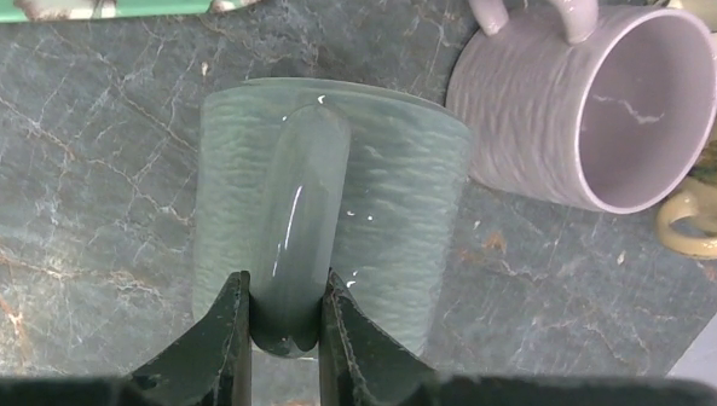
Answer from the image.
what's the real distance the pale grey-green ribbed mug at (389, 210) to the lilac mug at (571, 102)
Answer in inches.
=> 4.7 in
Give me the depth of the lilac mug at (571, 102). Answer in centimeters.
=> 23.2 cm
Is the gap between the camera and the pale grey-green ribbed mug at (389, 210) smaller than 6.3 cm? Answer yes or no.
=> No
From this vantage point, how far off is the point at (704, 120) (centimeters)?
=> 27.1 cm
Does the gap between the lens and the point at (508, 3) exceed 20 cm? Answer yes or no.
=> Yes
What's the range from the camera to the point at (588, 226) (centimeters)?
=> 38.4 cm
